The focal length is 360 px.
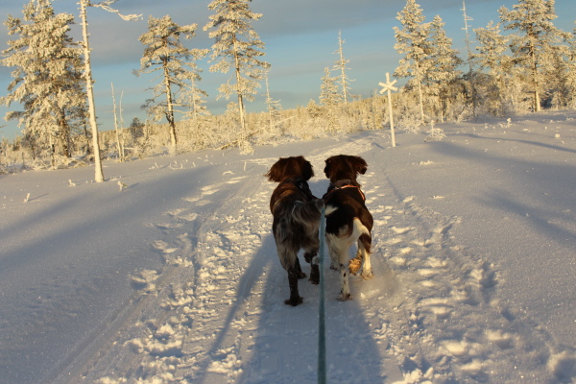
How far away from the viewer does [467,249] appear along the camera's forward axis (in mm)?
4480

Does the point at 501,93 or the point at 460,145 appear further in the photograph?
the point at 501,93

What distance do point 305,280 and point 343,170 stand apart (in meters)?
1.55

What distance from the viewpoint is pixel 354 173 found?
504 cm

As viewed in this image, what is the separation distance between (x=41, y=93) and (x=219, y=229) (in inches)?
849

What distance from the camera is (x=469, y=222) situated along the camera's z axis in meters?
5.43

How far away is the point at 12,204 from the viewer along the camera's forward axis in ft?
33.0

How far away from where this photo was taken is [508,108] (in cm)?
3222

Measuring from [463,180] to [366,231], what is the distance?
522 cm

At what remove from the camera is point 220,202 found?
971cm

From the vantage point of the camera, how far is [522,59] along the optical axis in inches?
1328

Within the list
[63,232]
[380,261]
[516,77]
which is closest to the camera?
[380,261]

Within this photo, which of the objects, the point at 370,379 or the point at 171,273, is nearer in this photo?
the point at 370,379

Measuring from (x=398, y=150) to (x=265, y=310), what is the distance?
1381cm

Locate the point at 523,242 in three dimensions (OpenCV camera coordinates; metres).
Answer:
(2.77, 0.59, 4.24)

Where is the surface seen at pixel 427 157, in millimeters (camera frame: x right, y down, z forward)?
(4936, -1204, 12766)

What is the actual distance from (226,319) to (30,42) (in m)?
25.5

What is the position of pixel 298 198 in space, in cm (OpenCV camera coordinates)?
(12, 7, 418)

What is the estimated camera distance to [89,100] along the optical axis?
1385cm

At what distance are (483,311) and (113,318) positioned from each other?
3665mm

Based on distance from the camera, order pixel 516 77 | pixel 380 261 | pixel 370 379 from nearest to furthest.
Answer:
pixel 370 379, pixel 380 261, pixel 516 77

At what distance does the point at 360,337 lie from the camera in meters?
3.12

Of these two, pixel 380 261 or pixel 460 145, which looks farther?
pixel 460 145
